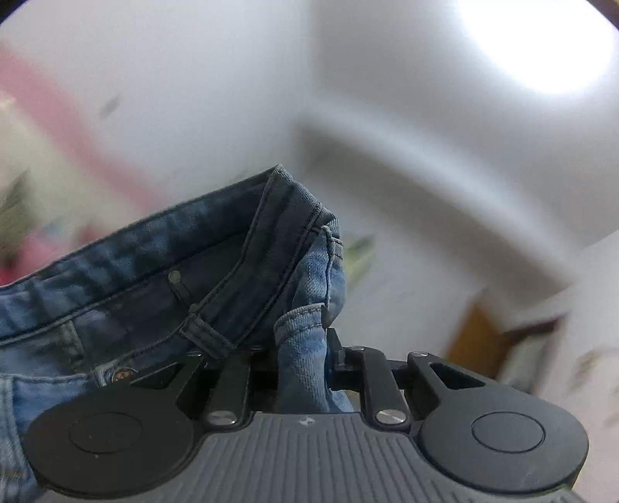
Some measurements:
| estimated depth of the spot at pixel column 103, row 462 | 3.3 cm |
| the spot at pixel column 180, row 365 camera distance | 8.0 cm |
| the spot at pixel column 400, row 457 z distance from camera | 4.3 cm |
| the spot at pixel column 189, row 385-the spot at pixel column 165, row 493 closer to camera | the spot at pixel column 165, row 493 |
